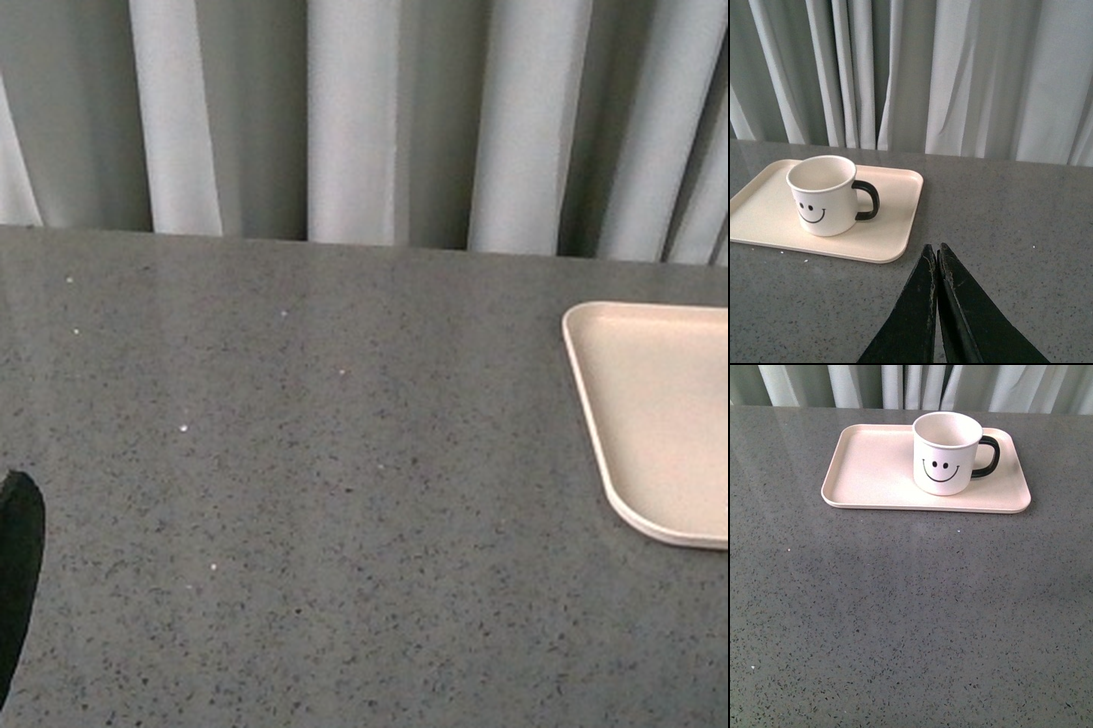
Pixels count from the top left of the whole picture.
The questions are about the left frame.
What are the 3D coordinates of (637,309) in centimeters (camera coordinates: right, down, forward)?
(19.1, -3.9, 61.3)

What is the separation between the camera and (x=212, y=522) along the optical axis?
0.431 metres

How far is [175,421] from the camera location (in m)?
0.498

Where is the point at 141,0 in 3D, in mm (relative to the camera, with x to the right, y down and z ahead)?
(-157, -255, 582)

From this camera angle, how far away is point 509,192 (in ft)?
2.205

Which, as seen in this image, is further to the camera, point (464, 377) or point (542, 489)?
point (464, 377)

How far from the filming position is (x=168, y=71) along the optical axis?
2.011ft

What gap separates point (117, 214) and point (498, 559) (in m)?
0.474

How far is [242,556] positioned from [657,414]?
10.47 inches

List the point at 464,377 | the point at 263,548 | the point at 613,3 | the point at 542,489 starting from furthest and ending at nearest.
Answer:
the point at 613,3, the point at 464,377, the point at 542,489, the point at 263,548

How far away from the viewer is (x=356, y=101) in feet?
2.052

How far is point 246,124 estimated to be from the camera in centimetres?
66.0

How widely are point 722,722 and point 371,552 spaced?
16.2 cm

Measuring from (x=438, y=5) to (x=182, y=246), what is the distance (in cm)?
27.1

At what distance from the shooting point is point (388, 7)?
1.893ft

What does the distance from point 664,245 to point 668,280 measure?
0.050 m

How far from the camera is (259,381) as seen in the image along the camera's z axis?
53.3cm

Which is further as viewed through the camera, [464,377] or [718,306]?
[718,306]

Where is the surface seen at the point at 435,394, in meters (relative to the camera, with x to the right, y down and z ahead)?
(0.043, 0.019, 0.531)

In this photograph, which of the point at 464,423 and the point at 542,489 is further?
the point at 464,423

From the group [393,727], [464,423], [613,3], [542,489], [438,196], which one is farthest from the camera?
[438,196]

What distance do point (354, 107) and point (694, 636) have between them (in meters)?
0.419

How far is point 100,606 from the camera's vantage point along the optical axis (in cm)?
38.4
